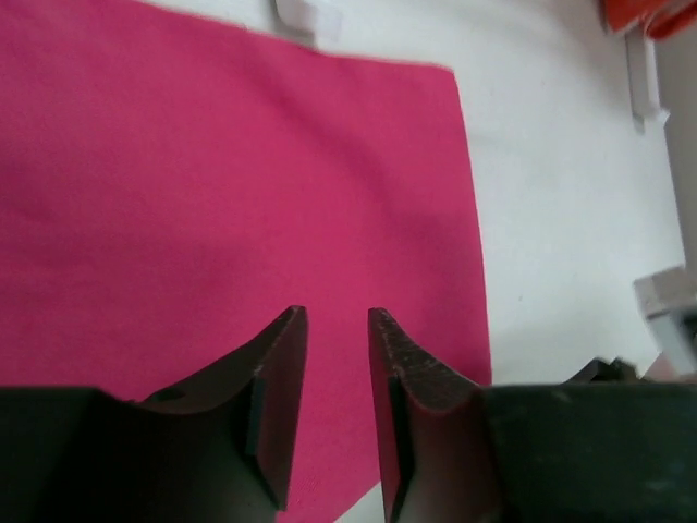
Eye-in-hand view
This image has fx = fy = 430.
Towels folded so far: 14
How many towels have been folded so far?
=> So far, 14 towels have been folded.
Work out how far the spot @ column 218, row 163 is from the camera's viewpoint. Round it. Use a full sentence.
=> In camera coordinates, the spot @ column 218, row 163 has a depth of 22 cm.
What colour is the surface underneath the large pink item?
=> White
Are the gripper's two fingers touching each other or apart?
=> Apart
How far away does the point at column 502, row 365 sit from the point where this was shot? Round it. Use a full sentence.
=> The photo places the point at column 502, row 365 at a depth of 34 cm.
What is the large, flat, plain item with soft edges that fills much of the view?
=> Cloth
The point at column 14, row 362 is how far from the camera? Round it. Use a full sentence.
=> Along the camera's viewing axis, the point at column 14, row 362 is 17 cm out.
